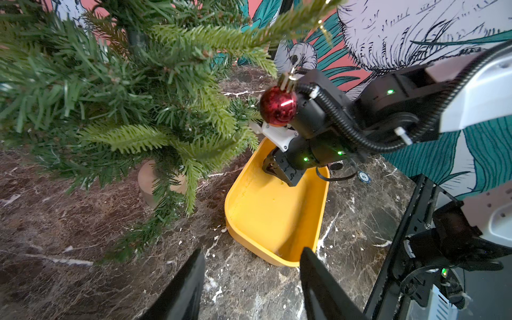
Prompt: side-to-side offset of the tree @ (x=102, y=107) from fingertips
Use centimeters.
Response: Left: 10.7 cm.

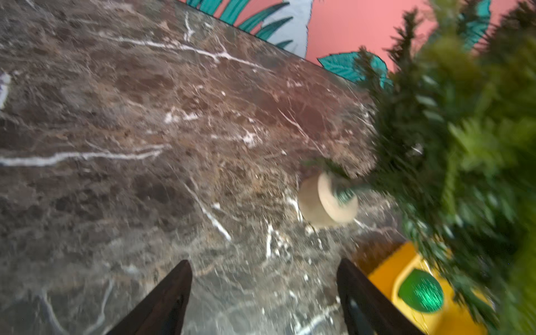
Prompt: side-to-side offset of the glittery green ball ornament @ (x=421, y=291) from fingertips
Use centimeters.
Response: Right: 23.1 cm.

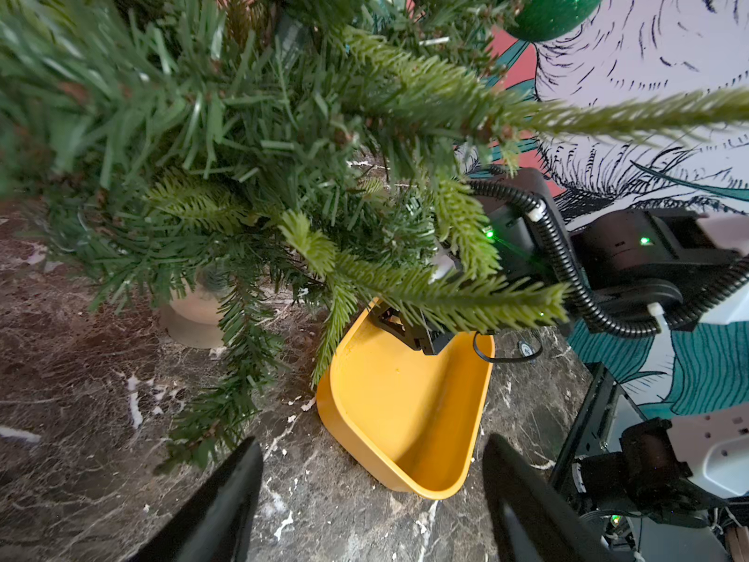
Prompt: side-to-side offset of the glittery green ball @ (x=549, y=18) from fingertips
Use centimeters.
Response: Right: 8.6 cm.

